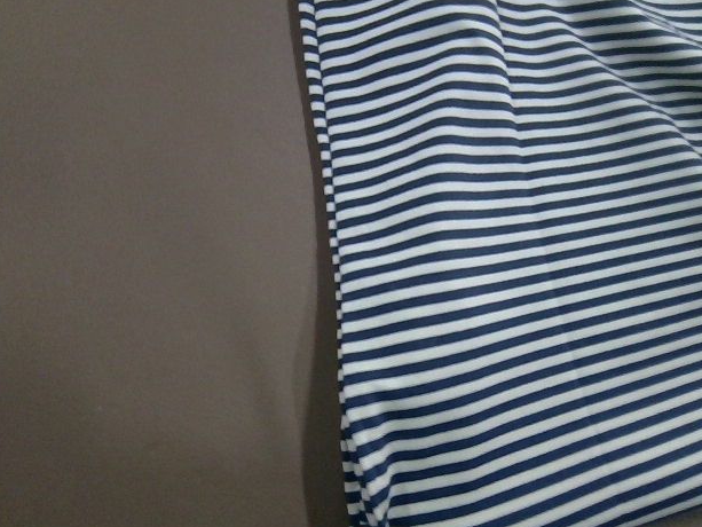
How far off is the spot at x=415, y=490 from the spot at x=110, y=463 (m)?
~0.090 metres
How far does the camera sit from the spot at x=323, y=317 (m)?
~0.174 metres
Length of the straight line joining the spot at x=300, y=383 and the spot at x=323, y=317 (m)?
~0.022 metres
Give the depth of the spot at x=110, y=463 relative to the camera. Measure in m.
~0.150 metres
Straight-line distance, the spot at x=155, y=387 to the spot at x=278, y=441 (m)?
~0.040 metres
